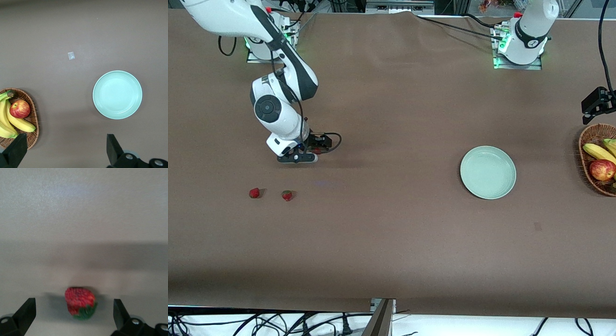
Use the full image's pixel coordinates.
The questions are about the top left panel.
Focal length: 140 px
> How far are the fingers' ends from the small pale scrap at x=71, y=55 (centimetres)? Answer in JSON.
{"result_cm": 44.9}
